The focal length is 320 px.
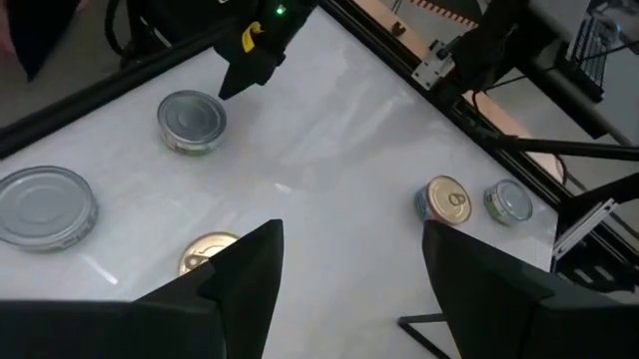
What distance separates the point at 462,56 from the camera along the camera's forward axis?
1.986ft

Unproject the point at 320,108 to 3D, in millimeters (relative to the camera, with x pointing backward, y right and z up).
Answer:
(-563, -2, 129)

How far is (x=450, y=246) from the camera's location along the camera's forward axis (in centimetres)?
8.6

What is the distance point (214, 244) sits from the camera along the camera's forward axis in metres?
0.358

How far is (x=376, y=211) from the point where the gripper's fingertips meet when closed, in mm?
415

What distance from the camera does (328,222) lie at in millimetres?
474

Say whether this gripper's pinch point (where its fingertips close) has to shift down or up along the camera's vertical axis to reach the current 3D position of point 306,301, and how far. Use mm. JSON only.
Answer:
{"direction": "down", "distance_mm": 134}

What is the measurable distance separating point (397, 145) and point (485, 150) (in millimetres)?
235

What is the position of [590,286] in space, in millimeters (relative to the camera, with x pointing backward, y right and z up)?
(-748, 628, -244)

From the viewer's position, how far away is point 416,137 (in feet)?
2.064

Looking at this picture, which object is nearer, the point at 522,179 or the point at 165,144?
the point at 165,144

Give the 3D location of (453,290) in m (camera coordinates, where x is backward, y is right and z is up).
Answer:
(-0.086, 0.035, -0.029)

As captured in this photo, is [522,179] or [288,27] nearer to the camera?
[288,27]

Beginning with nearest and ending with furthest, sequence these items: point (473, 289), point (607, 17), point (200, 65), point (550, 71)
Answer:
point (473, 289) < point (200, 65) < point (550, 71) < point (607, 17)

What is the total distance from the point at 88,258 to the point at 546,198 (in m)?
0.826

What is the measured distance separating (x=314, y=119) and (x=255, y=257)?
0.484 meters

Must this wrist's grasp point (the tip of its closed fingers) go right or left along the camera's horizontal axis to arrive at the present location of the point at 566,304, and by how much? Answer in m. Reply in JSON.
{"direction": "right", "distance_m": 0.032}

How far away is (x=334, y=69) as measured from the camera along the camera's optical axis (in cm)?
61.9

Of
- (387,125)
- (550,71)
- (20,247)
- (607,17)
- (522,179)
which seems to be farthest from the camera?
(607,17)

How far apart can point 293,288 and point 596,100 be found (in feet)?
3.208

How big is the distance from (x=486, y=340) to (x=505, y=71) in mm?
1040

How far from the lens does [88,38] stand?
1.333 meters

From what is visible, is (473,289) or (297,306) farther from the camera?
(297,306)

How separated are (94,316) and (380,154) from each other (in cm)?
55.6

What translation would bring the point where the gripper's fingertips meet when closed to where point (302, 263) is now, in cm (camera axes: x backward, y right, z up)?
(-32.3, -3.7, -9.0)

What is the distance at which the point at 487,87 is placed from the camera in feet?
2.184

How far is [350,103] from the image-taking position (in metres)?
0.597
